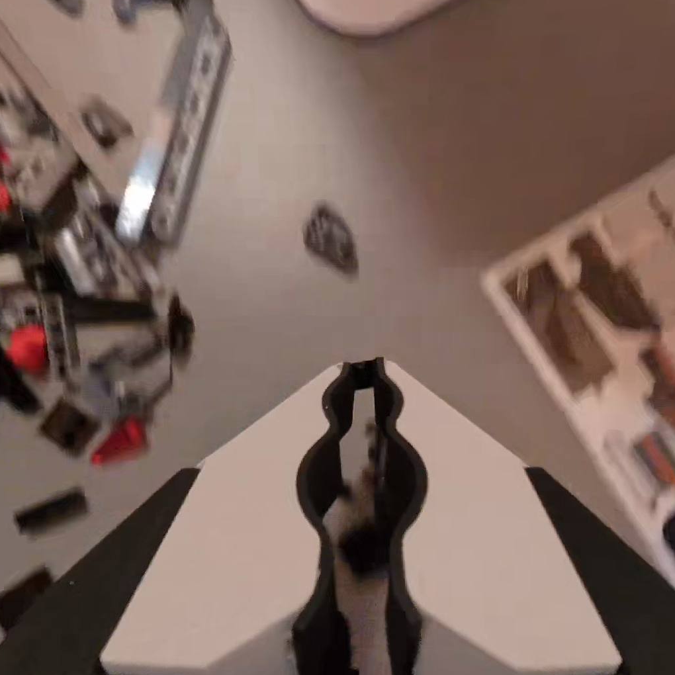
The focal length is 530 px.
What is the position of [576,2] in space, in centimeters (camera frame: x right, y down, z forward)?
(10.0, -13.4, 24.0)

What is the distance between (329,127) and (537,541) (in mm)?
192

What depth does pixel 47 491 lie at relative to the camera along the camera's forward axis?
199 mm

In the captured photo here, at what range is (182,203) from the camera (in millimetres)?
217

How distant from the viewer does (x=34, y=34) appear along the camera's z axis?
9.19 inches

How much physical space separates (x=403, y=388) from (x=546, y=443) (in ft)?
0.380

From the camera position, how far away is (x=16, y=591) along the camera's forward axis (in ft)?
0.623

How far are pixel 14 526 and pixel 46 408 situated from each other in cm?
4.5

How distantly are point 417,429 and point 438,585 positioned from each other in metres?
0.037

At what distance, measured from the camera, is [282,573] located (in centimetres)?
7.1

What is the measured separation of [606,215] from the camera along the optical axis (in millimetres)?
223

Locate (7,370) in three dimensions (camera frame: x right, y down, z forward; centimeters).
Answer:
(-12.0, 1.5, 20.1)

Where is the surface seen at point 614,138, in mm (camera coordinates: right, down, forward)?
(115, -79, 229)

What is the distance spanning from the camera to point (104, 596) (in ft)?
0.224

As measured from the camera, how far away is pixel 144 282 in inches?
8.24

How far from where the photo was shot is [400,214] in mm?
222
